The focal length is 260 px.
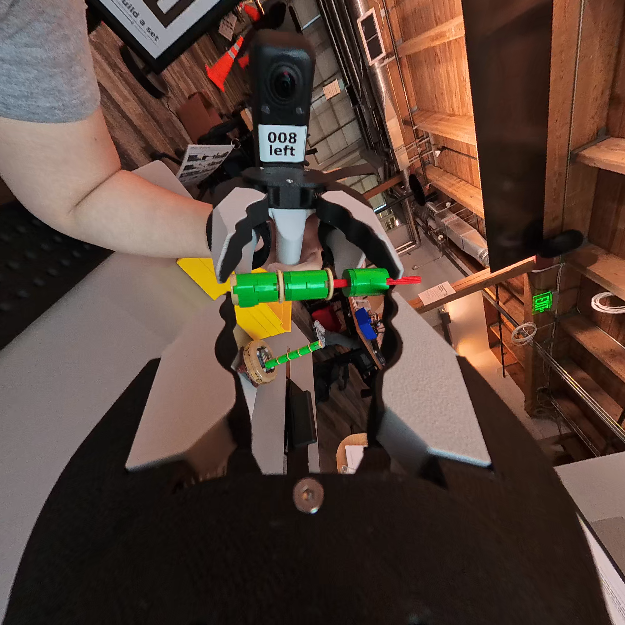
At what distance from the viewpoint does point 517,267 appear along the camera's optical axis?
11.069ft

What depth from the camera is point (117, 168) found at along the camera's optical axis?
323 mm

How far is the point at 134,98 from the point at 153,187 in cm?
245.9

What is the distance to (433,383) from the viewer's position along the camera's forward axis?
7.8cm

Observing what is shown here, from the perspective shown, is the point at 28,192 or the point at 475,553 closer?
the point at 475,553

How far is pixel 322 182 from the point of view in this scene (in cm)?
20.6

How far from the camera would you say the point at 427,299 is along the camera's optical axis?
12.256ft

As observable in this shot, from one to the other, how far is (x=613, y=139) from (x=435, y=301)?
2.17m

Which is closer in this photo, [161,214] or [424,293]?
[161,214]

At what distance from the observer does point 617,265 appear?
2.84 metres

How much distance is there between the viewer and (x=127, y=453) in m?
0.06

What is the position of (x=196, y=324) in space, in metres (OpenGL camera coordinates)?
(-0.046, -0.005, -0.105)

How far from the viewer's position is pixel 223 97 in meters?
4.21

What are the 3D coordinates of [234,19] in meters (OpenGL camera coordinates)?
(-1.476, 5.566, -4.984)

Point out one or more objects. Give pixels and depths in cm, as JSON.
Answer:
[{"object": "thin green stem", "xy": [294, 355], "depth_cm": 55.1}, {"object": "stalk", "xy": [304, 285], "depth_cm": 13.6}]

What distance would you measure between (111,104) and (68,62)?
7.055 feet

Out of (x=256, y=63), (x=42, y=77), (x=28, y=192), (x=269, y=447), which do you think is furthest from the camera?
(x=269, y=447)

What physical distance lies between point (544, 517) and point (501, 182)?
3527 millimetres
